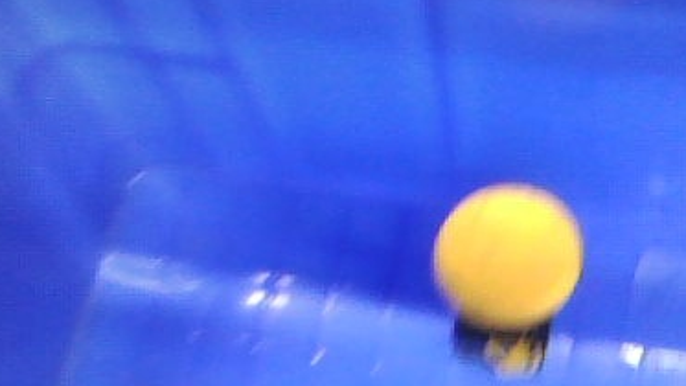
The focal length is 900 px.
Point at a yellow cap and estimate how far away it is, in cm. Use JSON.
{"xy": [510, 249], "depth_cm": 24.0}
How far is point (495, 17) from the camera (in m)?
0.219
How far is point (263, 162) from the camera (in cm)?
32.5
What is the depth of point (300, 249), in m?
0.333
